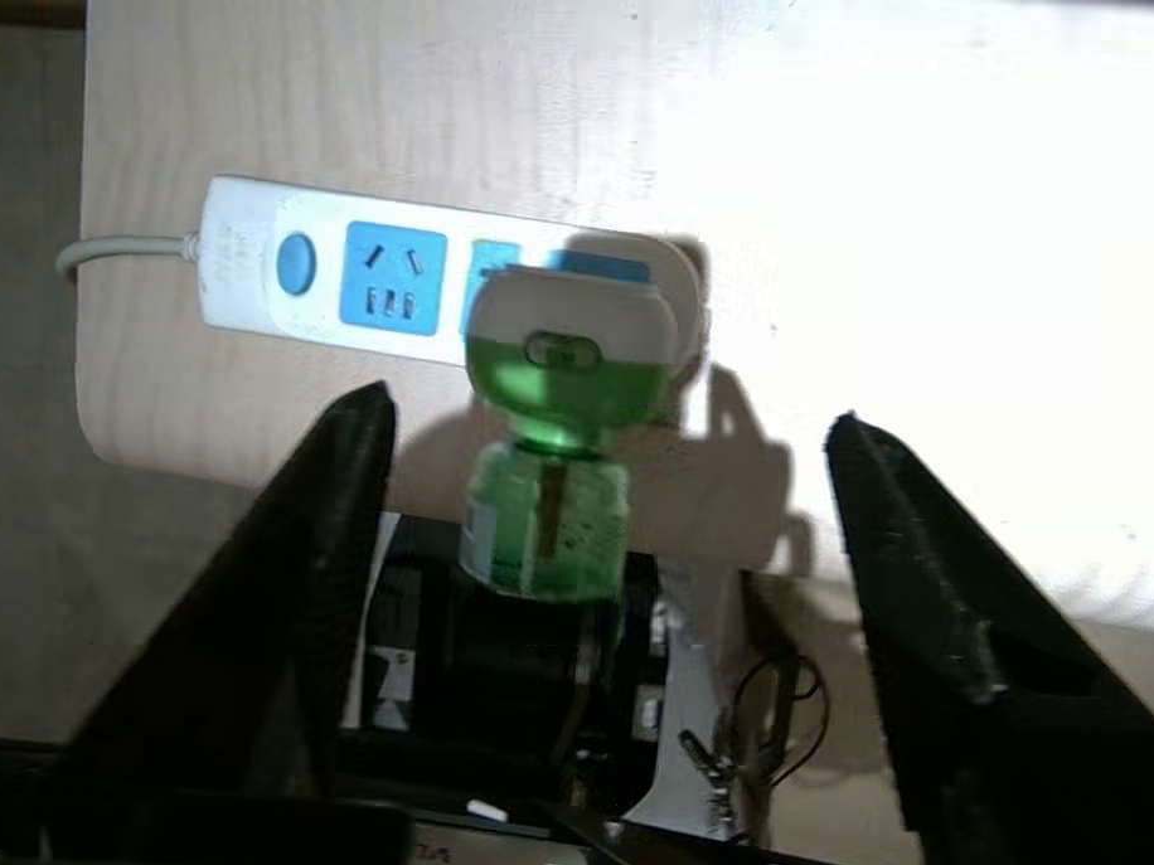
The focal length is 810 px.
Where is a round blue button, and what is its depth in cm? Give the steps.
Position in the image: (292, 266)
Edge pixels: (296, 233), (296, 295)
Span in the image = 295 - 233 = 62 px
True span ≈ 2.2 cm
Depth = focal length × true span / span in the image = 810 × 2.2 / 62 = 28.7 cm
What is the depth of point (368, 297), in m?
0.29
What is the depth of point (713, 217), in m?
0.28
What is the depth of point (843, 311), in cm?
27.9
